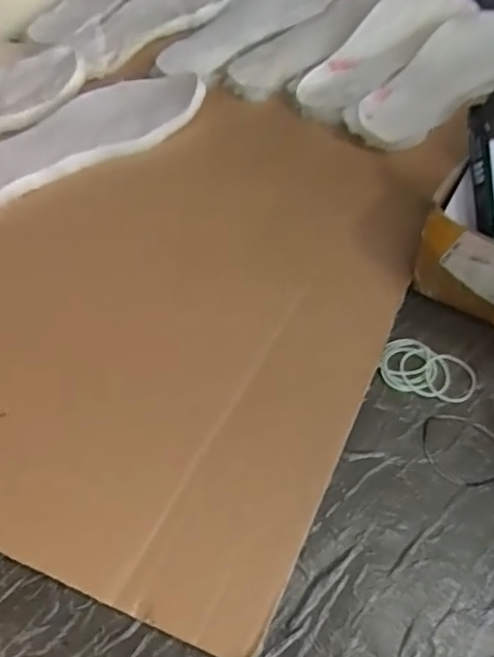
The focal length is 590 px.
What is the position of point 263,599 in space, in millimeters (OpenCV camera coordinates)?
(11, 172, 360)

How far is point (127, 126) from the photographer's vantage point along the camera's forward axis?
24.88 inches

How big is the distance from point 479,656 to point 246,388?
0.239 meters

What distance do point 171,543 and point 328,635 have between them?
0.382 feet

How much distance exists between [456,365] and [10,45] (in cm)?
63.6

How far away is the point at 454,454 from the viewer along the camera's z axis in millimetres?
425

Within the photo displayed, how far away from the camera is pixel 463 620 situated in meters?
0.349

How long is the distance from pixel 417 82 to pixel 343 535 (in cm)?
48.5

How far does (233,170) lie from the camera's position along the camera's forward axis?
2.061 ft

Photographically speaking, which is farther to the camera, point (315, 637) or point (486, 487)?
point (486, 487)

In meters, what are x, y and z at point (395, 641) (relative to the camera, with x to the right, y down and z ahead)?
(0.091, 0.191, 0.343)

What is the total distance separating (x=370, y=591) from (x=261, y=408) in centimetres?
15.1

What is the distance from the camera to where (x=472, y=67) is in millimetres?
655

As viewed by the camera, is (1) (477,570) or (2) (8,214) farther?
(2) (8,214)

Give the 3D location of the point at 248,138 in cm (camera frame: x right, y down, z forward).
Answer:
(0.2, -19.1, 63.1)

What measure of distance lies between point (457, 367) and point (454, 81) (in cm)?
33.9

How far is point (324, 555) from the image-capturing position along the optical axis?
381 millimetres

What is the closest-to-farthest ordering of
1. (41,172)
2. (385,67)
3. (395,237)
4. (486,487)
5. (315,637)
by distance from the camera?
1. (315,637)
2. (486,487)
3. (395,237)
4. (41,172)
5. (385,67)

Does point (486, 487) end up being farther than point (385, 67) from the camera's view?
No

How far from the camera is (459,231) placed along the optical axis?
45.4 cm

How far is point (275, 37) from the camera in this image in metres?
0.732

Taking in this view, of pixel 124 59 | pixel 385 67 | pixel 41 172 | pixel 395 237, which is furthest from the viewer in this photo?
pixel 124 59

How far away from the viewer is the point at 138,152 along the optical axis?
62.8cm
